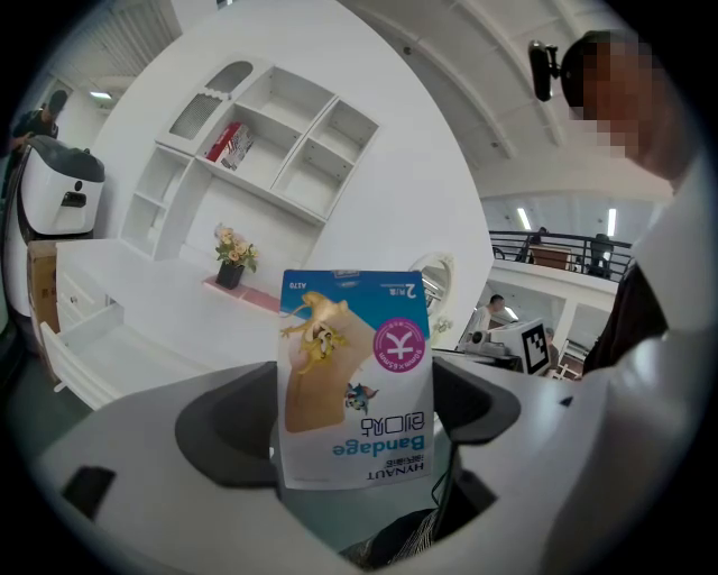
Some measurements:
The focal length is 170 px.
The spot at pixel (290, 246) is it farther from camera than the bandage box at (353, 376)?
A. No
B. Yes
-> B
So how far away from us is the spot at pixel (303, 281) in this picture?
A. 12.1 in
B. 21.2 in
C. 6.8 in
D. 3.9 in
-> D
what depth is the spot at pixel (221, 299) at
A. 24.0 in
B. 35.3 in
-> A
Find the depth of the spot at pixel (342, 427).
A. 3.0 in
B. 1.4 in
-> A
